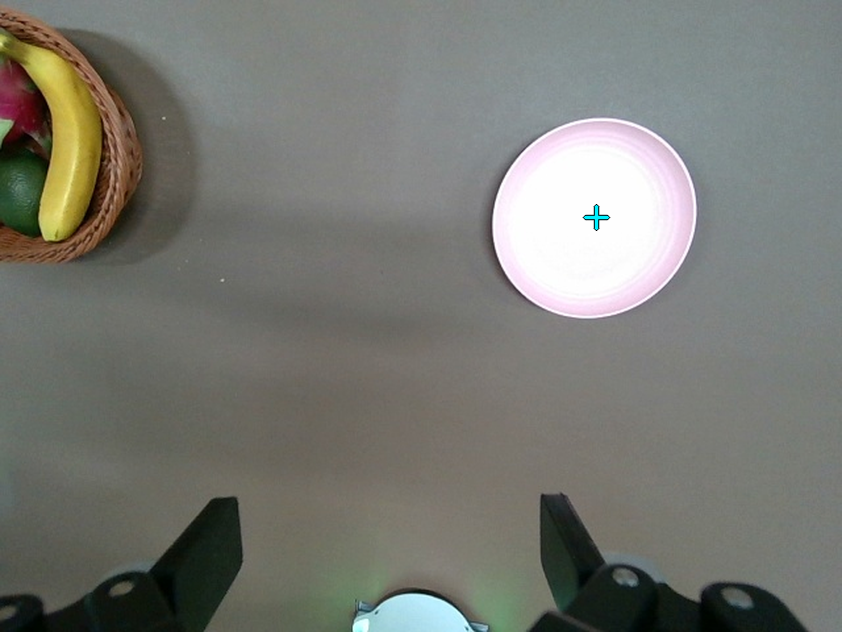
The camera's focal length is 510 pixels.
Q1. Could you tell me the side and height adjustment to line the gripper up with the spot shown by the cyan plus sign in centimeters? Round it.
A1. right by 19 centimetres / up by 12 centimetres

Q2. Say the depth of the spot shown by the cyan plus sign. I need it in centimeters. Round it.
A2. 51 centimetres

